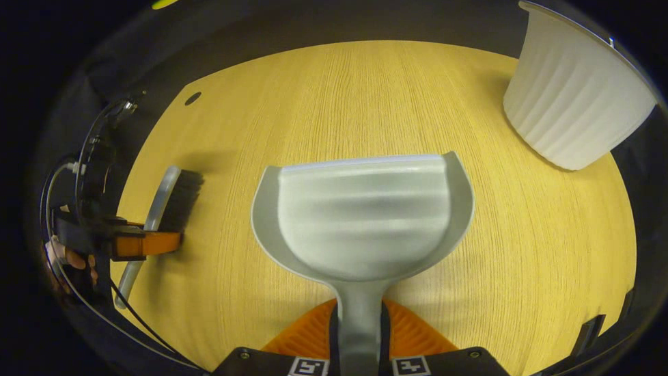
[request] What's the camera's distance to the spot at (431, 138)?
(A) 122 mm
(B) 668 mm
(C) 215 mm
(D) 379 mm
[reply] (C) 215 mm
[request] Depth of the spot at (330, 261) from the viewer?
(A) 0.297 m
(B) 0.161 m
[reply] (B) 0.161 m
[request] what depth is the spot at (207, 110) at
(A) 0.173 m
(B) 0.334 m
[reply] (B) 0.334 m
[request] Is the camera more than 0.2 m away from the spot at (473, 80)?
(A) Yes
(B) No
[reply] (A) Yes
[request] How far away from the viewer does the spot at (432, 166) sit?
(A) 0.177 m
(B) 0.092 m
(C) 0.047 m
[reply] (A) 0.177 m
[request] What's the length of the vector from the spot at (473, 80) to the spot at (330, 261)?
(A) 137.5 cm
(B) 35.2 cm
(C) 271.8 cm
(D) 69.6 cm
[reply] (B) 35.2 cm
